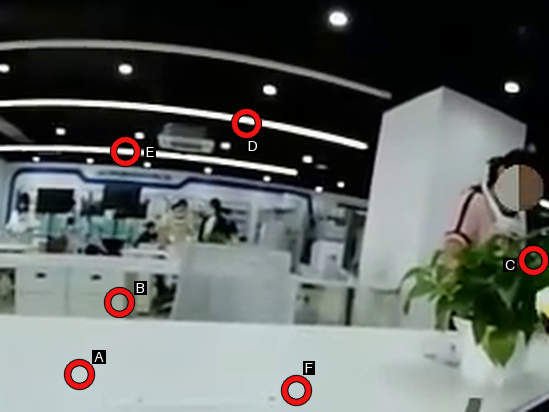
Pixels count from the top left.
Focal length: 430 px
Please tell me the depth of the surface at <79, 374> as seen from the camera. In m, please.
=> About 0.61 m.
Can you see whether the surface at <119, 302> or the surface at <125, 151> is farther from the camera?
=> The surface at <125, 151>.
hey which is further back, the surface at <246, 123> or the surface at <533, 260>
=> The surface at <246, 123>.
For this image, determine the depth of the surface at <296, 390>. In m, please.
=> About 0.63 m.
